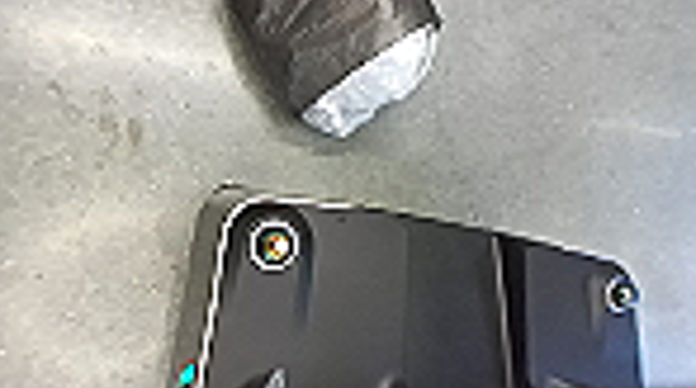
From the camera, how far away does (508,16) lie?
104.5 centimetres

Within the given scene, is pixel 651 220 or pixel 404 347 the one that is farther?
pixel 651 220

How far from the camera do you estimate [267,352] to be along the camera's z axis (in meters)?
0.459

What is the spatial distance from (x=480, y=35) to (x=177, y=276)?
0.833 metres

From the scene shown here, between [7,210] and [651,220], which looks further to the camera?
[651,220]

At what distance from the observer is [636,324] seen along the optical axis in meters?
0.682

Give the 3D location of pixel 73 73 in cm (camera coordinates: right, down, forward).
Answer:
(-44.0, -19.4, 68.2)

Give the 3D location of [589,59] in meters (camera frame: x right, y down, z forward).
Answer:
(0.636, -0.356, 1.147)

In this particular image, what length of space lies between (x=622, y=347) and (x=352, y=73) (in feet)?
1.928

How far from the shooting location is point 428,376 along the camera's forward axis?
0.552 meters

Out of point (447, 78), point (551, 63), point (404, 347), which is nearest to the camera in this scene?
point (404, 347)

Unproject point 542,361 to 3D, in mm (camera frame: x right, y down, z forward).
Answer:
(267, 232, 594)

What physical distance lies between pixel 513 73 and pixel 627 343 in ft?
2.101

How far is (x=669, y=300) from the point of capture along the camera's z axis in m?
1.207

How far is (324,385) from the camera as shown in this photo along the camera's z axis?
0.472 metres

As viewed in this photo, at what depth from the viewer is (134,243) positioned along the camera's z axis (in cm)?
69.8

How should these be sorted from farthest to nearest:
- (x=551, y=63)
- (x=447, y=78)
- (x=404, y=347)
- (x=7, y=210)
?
(x=551, y=63)
(x=447, y=78)
(x=7, y=210)
(x=404, y=347)

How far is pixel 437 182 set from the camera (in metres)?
0.924

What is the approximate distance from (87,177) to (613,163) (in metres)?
1.218

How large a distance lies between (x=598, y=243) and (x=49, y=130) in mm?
1218

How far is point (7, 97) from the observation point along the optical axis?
0.651 m

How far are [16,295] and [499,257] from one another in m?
0.735

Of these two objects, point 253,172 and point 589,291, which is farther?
point 253,172
